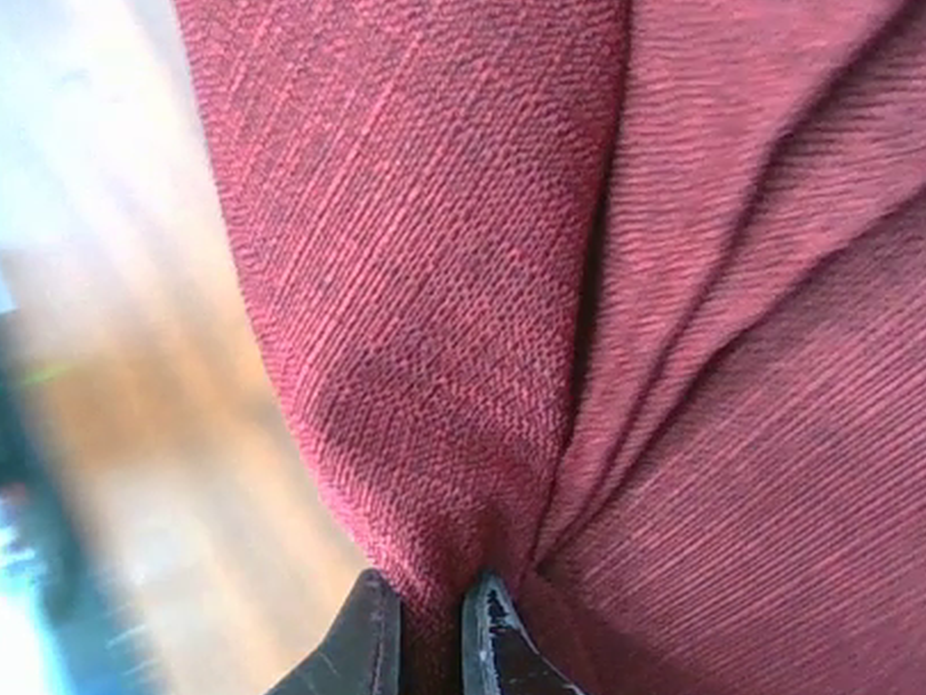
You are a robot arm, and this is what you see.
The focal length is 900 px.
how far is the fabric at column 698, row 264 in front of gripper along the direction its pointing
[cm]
0.9 cm

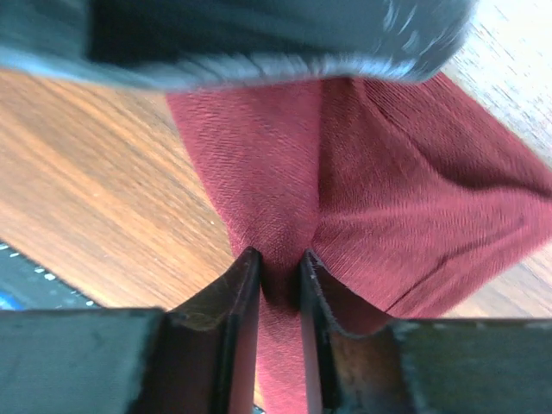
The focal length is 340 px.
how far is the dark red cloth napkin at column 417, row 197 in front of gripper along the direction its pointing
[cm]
0.8 cm

